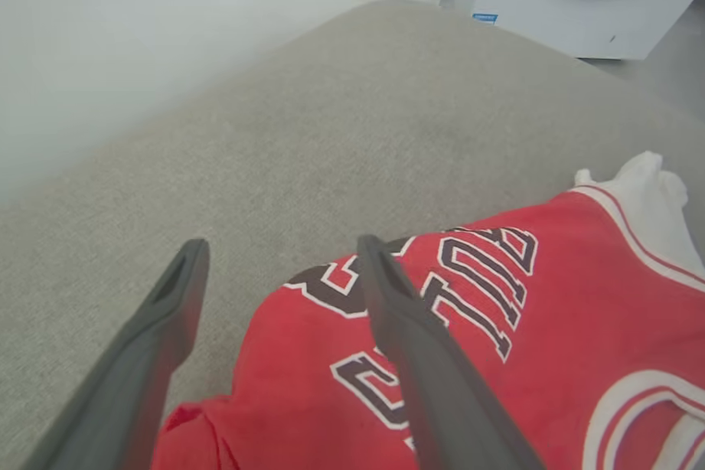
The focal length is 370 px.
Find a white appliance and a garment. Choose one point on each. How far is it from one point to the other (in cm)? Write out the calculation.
White appliance: at (585, 4), depth ≈ 94.5 cm
Garment: at (501, 340), depth ≈ 20.4 cm
Difference across the image ≈ 90.5 cm
Depth difference = 94.5 − 20.4 = 74.1 cm
Total distance = √(difference across the image² + depth difference²) = √(90.5² + 74.1²) = 117.0 cm
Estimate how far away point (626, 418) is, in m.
0.198
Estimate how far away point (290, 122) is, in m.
0.344
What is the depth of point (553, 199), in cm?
26.2
